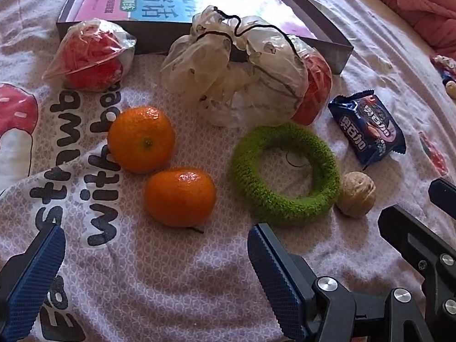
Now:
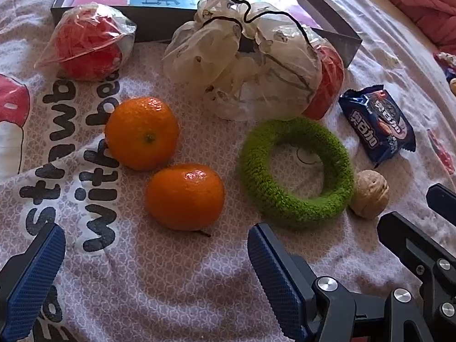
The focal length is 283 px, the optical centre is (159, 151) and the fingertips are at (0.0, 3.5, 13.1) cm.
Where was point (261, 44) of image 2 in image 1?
[251, 55]
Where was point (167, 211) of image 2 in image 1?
[163, 209]
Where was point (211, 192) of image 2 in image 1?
[203, 192]
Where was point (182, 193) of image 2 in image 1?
[176, 193]
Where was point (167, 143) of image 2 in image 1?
[164, 149]
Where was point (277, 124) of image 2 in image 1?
[266, 130]
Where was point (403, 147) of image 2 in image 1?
[392, 149]
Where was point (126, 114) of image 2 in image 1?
[126, 122]
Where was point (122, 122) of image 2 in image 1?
[122, 129]
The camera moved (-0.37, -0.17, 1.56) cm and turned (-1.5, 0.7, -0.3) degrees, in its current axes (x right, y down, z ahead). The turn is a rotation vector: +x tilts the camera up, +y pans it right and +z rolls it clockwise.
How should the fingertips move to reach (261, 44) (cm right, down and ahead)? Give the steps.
In image 1: (251, 55)
Lens distortion: too large to triangulate
Depth ≈ 15.4 cm
Right of the camera ≈ 6.1 cm
Down from the camera ≈ -6.4 cm
From the fingertips = (right, down, depth) - fingertips = (6.1, -6.4, 15.4) - (0.0, 3.5, 13.1) = (6.1, -9.9, 2.3) cm
Between the fingers? no
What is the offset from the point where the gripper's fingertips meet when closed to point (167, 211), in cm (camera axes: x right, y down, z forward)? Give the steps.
In image 1: (163, 209)
Lens distortion: too large to triangulate
Depth ≈ 12.8 cm
Right of the camera = (x - centre x) × depth / focal length = (167 - 159) × 12.8 / 283 = 0.4 cm
Down from the camera = (y - centre y) × depth / focal length = (211 - 151) × 12.8 / 283 = 2.7 cm
From the fingertips = (right, down, depth) - fingertips = (0.4, 2.7, 12.8) - (0.0, 3.5, 13.1) = (0.4, -0.8, -0.3) cm
Between the fingers? yes
